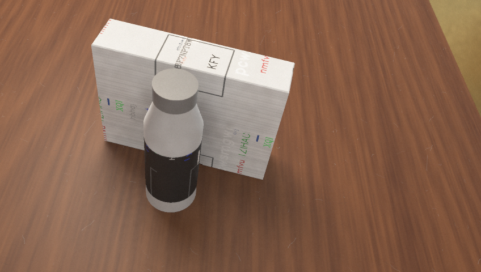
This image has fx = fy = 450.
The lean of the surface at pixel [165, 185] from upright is 0 deg.
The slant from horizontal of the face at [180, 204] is 90 deg.
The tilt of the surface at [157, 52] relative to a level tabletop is 0 deg.
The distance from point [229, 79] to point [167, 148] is 67 mm.
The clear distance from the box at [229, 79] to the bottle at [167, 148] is 13 mm.
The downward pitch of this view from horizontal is 49 deg.
